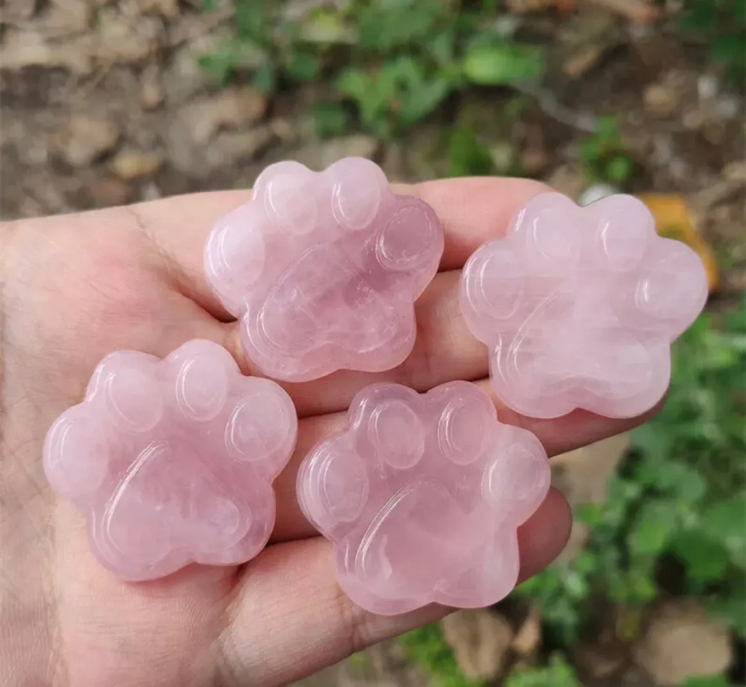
Looking through the camera, the translucent pink crystal at (424, 497) is about 230 mm away.
The straight-line distance between the pink carved paw stone at (171, 458) and the translucent pink crystal at (424, 497) is 44 mm.
Along the camera's viewing axis, the pink carved paw stone at (171, 458) is 230 mm out.
The point at (246, 41) lies at roughly 320 mm from the camera.
Of the two, the point at (13, 56) and the point at (190, 495), the farther is the point at (13, 56).
Seen from the camera, the point at (596, 39) lies at a depth of 333 mm.
The point at (246, 41) and the point at (190, 495) are 135 mm apart.
